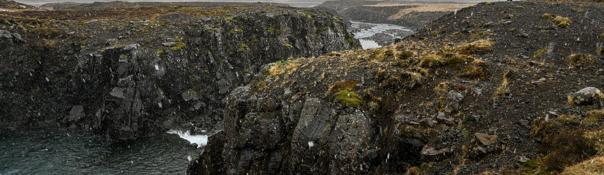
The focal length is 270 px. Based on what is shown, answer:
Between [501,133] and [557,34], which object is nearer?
[501,133]

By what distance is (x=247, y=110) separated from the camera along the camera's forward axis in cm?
1917

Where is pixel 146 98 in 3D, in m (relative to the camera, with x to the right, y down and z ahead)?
(-21.62, 1.58, 37.66)

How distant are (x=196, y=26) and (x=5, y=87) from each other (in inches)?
1085

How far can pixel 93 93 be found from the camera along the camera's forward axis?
38688 millimetres

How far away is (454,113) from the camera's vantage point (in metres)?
13.1

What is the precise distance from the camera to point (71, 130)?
36.9 meters

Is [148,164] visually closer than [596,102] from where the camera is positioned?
No

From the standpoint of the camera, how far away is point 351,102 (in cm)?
1583

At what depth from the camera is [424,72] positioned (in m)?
17.0

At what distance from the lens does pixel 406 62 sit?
19.4 m

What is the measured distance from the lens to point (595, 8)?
25.8 metres

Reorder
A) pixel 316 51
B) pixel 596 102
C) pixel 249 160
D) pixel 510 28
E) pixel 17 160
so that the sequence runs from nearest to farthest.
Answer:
pixel 596 102, pixel 249 160, pixel 510 28, pixel 17 160, pixel 316 51

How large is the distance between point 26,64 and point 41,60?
1.74 meters

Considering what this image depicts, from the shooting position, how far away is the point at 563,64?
1531 centimetres

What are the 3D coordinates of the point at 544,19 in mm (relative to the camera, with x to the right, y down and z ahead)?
(21231, -5963, 23719)

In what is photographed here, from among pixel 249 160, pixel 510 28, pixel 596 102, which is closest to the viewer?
pixel 596 102

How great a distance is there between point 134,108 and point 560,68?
42539mm

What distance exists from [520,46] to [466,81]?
25.1 feet

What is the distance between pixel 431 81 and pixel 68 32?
53.3 meters

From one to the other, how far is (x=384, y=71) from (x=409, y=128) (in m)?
5.61

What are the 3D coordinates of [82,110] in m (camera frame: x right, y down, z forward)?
(-31.38, 3.30, 38.78)
